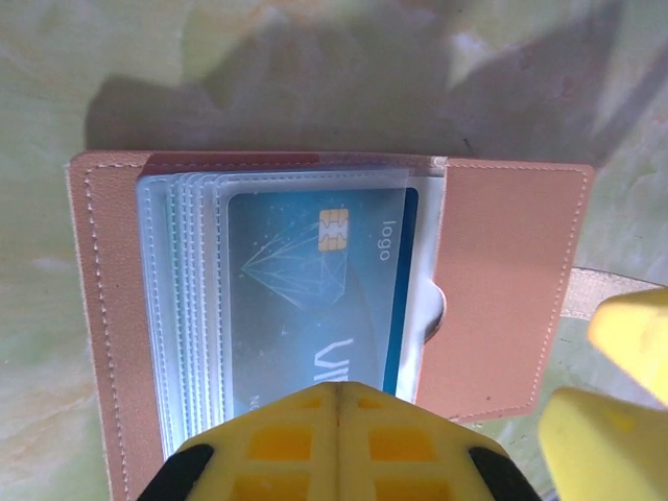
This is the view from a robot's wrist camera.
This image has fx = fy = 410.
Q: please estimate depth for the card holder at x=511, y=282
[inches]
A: 5.9
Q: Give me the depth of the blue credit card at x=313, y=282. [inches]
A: 4.3
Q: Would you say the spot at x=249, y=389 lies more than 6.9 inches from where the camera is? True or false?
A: false
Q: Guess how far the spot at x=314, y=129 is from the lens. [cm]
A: 11.3
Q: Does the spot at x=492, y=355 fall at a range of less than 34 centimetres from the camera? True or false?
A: true
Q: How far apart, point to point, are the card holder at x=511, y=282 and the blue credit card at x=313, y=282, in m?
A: 0.081
